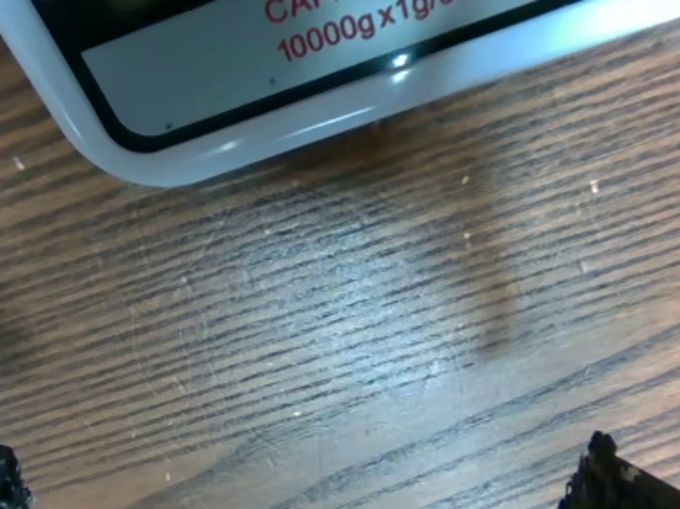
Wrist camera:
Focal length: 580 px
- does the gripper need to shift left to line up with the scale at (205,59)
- Yes
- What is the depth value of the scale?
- 2.6 inches
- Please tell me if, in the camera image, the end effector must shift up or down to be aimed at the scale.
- Up
